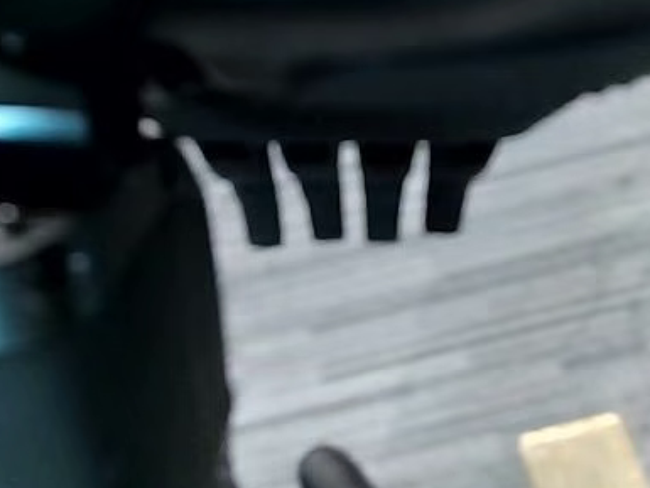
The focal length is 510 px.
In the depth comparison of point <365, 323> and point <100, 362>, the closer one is point <100, 362>.
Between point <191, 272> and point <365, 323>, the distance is 565 mm.
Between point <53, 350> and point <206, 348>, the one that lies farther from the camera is point <206, 348>.
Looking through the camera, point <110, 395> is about 78 mm away.
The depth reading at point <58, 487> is 79 mm.
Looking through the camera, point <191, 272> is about 88 mm away.
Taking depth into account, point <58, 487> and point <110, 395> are 16 mm apart.
